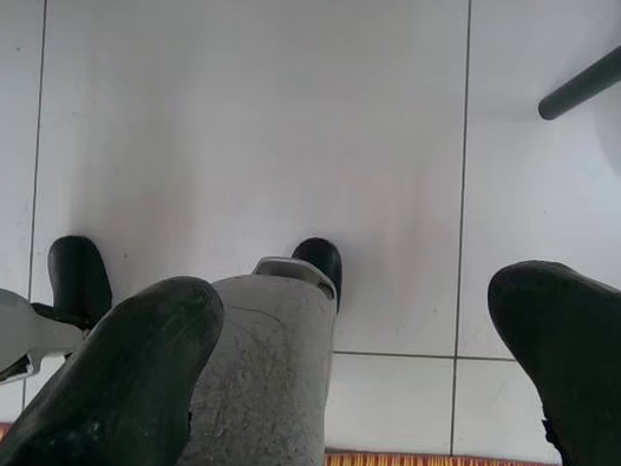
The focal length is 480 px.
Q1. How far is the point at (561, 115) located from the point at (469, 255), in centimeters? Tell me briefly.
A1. Looks like 20.1 centimetres.

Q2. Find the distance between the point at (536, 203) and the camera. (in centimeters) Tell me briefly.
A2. Approximately 59.0 centimetres.

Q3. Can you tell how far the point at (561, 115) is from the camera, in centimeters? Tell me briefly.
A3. 57.2 centimetres, roughly.

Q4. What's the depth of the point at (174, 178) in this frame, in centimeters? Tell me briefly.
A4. Maybe 62.0 centimetres.

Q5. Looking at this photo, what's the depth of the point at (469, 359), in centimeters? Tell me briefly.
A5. It's about 59.7 centimetres away.

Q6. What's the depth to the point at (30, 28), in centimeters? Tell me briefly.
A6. Estimated at 63.7 centimetres.

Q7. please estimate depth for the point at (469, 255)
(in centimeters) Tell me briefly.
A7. It's 58.9 centimetres away.

